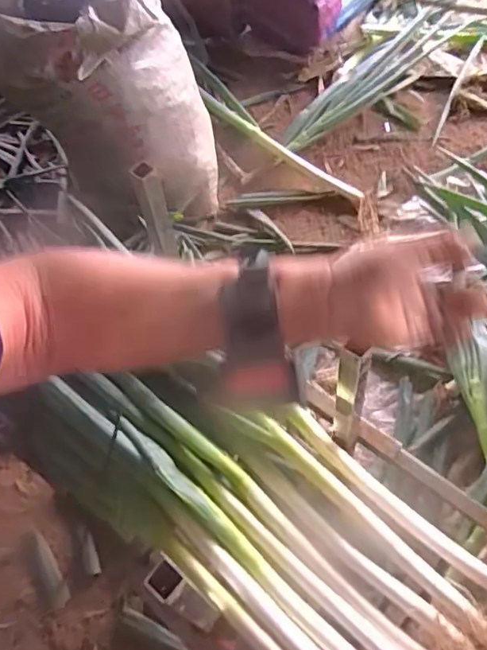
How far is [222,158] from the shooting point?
50.72 inches

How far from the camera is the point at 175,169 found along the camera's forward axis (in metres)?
1.170

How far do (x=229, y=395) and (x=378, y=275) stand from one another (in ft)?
0.421

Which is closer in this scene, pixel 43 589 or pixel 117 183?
pixel 43 589

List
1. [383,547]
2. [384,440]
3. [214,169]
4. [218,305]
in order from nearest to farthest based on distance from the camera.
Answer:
[218,305] < [383,547] < [384,440] < [214,169]

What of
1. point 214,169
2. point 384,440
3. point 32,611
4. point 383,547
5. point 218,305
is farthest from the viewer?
point 214,169

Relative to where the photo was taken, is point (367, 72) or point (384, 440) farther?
point (367, 72)

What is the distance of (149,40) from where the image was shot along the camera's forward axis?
100.2cm

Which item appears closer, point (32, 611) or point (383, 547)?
point (383, 547)

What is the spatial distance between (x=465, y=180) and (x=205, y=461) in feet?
2.755

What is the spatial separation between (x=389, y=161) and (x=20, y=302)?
3.496 feet

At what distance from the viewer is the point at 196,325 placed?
360mm

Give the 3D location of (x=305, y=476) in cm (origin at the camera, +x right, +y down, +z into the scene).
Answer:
(7.7, 18.8, 69.4)

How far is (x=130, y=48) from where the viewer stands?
97.4cm

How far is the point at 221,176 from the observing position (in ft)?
4.178

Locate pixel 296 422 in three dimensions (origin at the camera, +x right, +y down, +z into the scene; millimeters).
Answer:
(68, 123, 711)

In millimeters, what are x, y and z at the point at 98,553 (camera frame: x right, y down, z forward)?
(-222, 347, 855)

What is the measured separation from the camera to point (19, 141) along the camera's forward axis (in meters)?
1.434

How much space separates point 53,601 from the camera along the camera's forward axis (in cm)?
81.8

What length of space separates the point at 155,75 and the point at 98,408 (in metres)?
0.670

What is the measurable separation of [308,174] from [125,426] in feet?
2.467

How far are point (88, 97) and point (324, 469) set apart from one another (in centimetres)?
78.9

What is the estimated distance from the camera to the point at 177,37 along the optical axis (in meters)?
1.088
